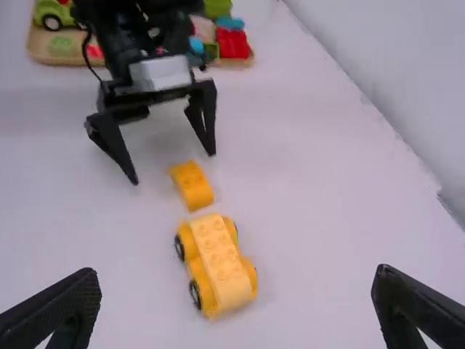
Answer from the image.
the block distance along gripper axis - 8 inches
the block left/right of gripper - left
